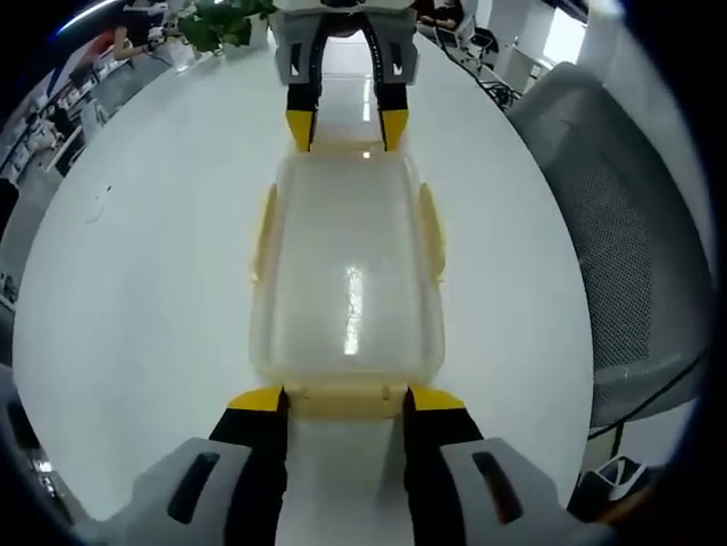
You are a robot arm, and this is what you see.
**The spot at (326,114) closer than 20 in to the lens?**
yes

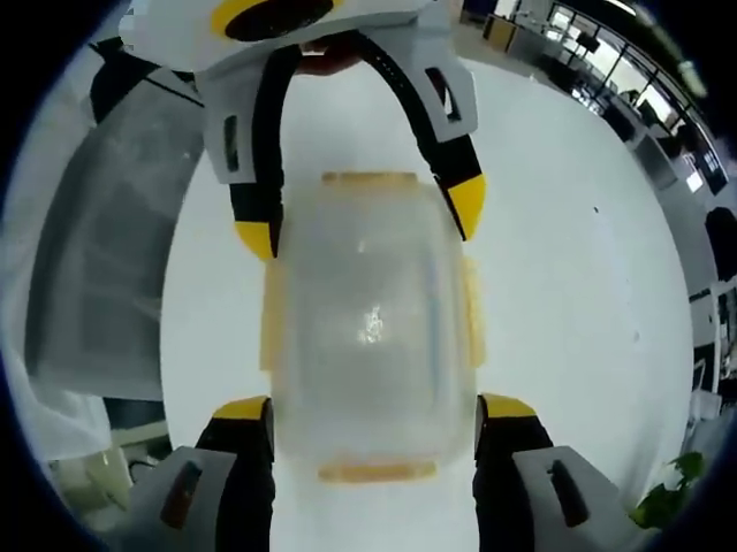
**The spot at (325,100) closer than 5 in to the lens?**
no

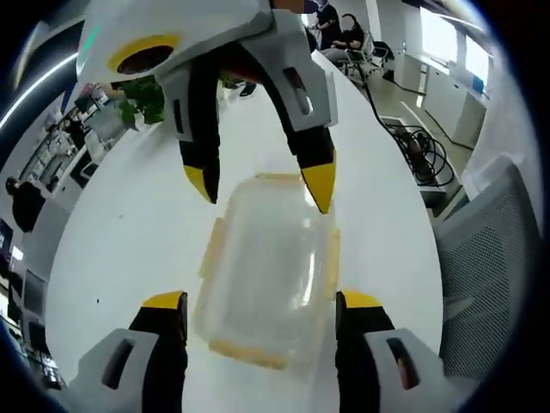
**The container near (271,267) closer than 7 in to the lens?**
no

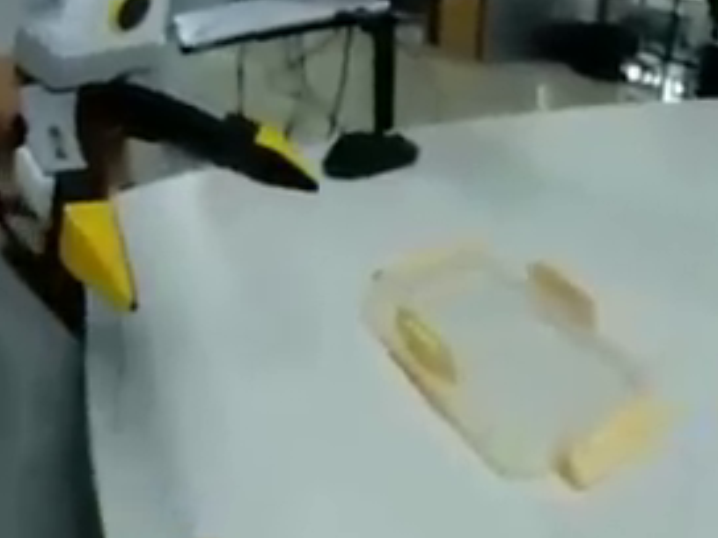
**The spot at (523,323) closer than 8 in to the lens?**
no

